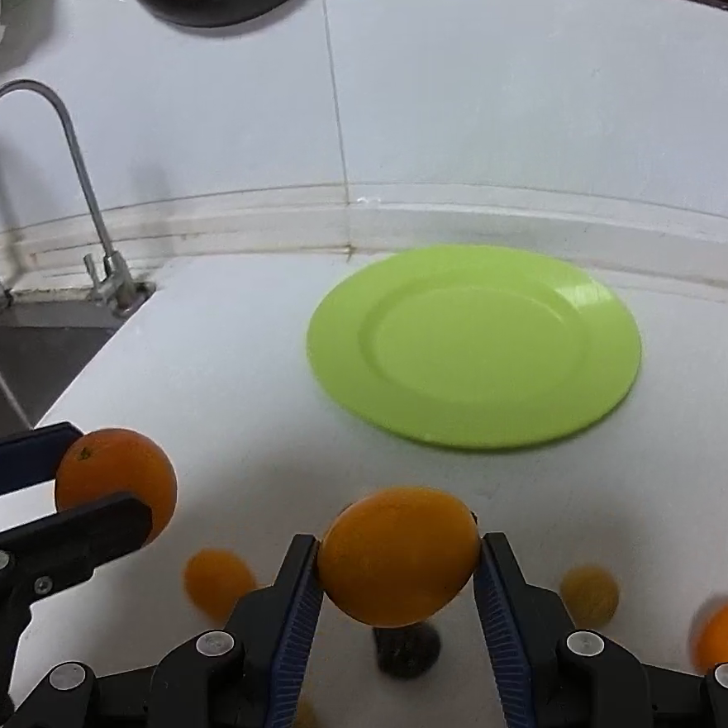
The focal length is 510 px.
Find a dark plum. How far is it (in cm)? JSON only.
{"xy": [408, 649], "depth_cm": 17.8}
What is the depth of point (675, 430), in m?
0.27
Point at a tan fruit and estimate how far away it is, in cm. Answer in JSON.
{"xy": [589, 590], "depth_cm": 18.8}
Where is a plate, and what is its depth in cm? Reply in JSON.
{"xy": [473, 368], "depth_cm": 31.9}
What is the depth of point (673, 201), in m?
0.37
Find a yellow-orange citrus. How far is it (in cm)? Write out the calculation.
Pixel: (399, 557)
Edge pixels: (326, 593), (473, 519)
Size in the image = sqrt((473 - 326)**2 + (593 - 519)**2) = 165 px
Real size ~ 3.6 cm
Distance = focal length * real size / size in the image = 510 * 3.6 / 165 = 11.1 cm
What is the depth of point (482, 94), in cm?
34.8
